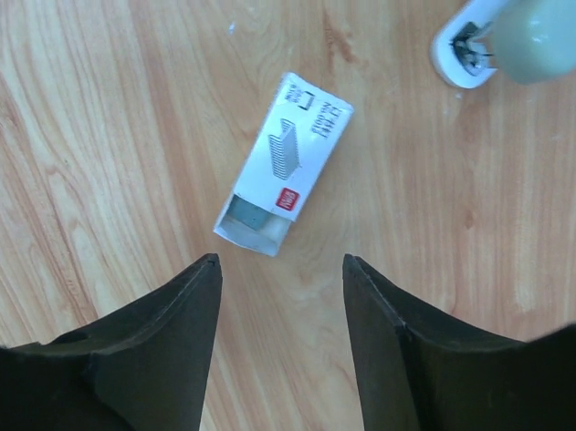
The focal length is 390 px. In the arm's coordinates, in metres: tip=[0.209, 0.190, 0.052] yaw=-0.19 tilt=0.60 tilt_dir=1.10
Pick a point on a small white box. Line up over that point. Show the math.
Small white box: at (308, 118)
Where the gripper would land: (260, 241)
Offset right in the image ≈ 0.020 m
Offset up in the image ≈ 0.053 m
Image right, in the arm's axes = (cos(yaw), sin(yaw)) = (cos(-0.19), sin(-0.19)) = (0.982, -0.189)
Image up, in the arm's axes = (-sin(yaw), cos(yaw)) = (0.189, 0.982)
Move = offset right × image right + offset up × image up = 0.020 × (0.982, -0.189) + 0.053 × (0.189, 0.982) = (0.030, 0.048) m
New position = tip + move = (0.209, 0.190) + (0.030, 0.048) = (0.239, 0.238) m
Length of the move = √(0.030² + 0.048²) = 0.057 m
Lined up already (within 0.02 m)? 0.057 ≥ 0.02, so no
